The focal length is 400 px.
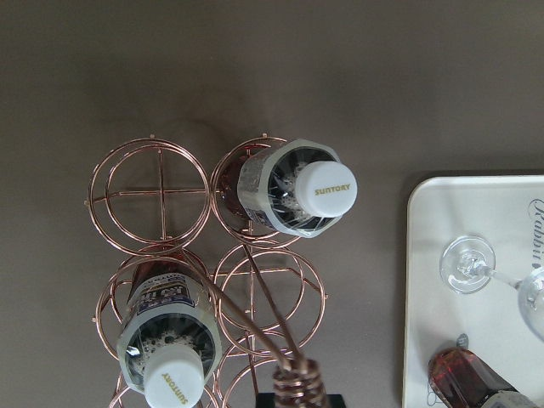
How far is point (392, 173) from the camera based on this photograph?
439 mm

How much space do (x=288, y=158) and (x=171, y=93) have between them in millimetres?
208

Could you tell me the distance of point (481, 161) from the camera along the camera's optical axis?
1.496 feet

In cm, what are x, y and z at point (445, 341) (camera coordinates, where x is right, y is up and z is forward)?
(20.7, -16.1, 47.1)

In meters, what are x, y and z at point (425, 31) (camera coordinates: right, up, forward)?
(0.166, 0.190, 0.430)

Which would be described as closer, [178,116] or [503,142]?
[178,116]

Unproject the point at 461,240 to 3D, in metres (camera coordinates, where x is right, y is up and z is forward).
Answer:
(0.219, -0.039, 0.460)

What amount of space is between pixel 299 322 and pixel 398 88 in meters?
0.278

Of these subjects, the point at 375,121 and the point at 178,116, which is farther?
the point at 375,121

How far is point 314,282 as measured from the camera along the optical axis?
0.437 m

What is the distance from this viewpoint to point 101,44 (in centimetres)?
37.5

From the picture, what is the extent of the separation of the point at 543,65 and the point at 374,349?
38.5cm

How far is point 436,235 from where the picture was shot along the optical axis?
45.5 cm

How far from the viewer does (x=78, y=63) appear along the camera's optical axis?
373mm

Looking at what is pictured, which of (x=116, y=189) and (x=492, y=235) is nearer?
(x=116, y=189)

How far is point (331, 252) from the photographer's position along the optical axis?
0.436 metres

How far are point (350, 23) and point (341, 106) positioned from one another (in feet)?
0.284

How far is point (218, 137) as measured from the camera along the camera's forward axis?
403 mm

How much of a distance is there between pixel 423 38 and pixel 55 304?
47.3cm

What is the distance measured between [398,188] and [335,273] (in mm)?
118

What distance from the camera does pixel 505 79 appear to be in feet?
1.480
